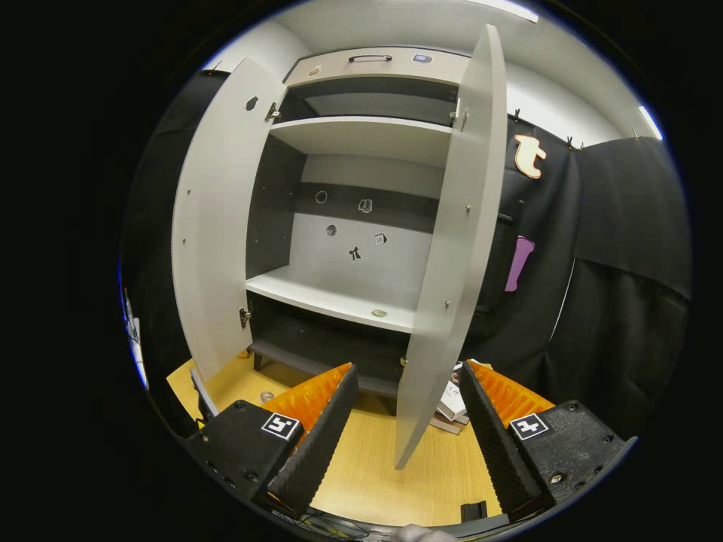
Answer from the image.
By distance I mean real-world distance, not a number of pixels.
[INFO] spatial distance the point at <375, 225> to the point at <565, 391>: 118.3 cm
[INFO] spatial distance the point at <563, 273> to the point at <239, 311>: 128.3 cm
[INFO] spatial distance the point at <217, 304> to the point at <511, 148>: 125.9 cm
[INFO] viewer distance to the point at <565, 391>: 54.9 cm
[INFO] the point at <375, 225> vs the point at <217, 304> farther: the point at <375, 225>
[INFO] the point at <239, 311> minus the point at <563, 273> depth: -16.7 cm
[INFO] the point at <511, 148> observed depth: 69.5 cm
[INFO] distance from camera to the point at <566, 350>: 64.9 cm
